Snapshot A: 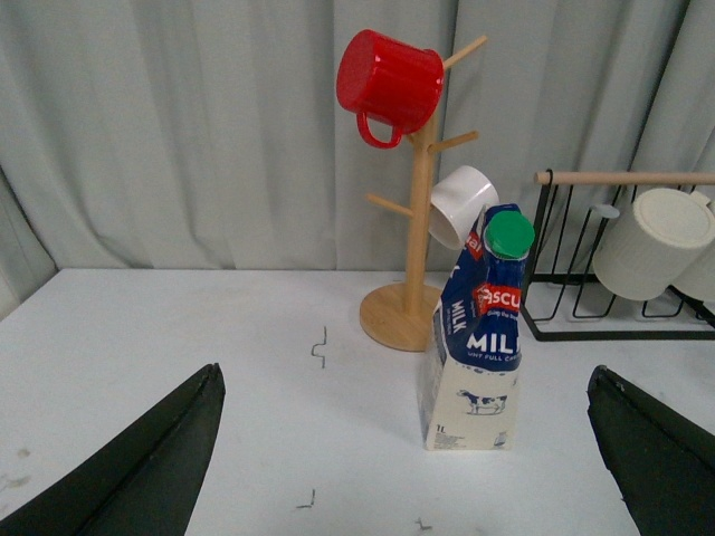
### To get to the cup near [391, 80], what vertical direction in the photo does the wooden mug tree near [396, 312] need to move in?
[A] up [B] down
[A]

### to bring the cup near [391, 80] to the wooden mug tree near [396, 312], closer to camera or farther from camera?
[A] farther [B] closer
[A]

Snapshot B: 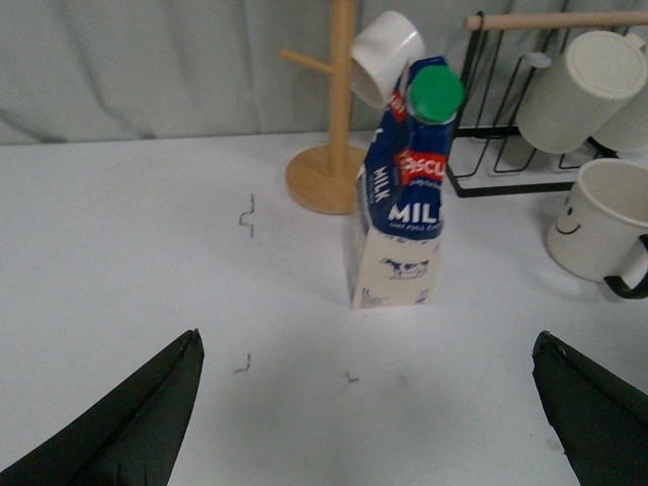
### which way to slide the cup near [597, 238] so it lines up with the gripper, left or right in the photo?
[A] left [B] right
[A]

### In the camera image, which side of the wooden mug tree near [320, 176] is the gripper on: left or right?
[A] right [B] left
[A]

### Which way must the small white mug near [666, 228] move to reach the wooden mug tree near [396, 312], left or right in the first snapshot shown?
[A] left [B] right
[A]

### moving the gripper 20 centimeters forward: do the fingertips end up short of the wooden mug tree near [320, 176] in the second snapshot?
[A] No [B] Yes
[B]

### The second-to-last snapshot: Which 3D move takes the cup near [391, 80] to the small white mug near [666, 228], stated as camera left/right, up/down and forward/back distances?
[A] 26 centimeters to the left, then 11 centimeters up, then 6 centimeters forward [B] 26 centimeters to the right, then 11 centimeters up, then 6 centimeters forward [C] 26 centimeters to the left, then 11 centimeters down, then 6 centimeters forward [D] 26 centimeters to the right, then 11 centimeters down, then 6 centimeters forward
[D]

